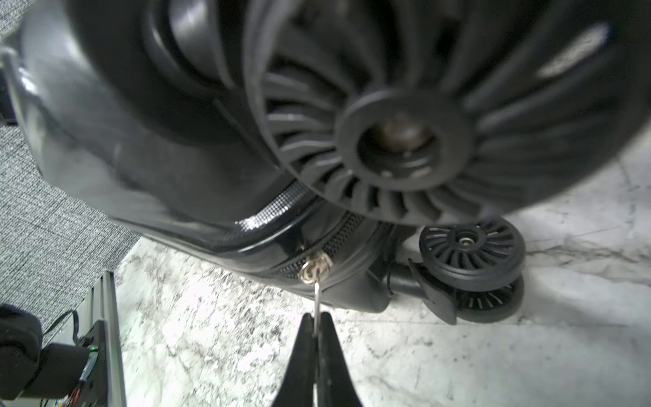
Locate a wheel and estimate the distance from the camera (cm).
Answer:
(468,253), 12.7 cm

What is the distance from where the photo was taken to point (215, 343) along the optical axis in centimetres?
26.3

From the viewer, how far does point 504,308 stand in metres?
0.131

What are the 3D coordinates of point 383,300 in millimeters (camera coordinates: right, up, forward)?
(49, -71, 167)

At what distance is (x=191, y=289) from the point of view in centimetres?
35.1

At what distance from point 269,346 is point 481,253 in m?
0.200

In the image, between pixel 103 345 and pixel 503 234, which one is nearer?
pixel 503 234

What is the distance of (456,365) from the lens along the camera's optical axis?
0.466 feet

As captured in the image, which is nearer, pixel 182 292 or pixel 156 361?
pixel 156 361

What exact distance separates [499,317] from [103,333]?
59.0cm

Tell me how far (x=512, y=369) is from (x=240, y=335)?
234 mm

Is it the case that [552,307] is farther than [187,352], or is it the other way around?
[187,352]

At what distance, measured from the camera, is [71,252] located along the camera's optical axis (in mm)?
553

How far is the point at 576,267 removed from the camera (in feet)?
0.447

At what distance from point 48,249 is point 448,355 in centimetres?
80.7

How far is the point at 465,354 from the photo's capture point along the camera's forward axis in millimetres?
142

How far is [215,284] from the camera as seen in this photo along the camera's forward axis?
326mm

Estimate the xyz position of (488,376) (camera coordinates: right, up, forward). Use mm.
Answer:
(100, -97, 132)
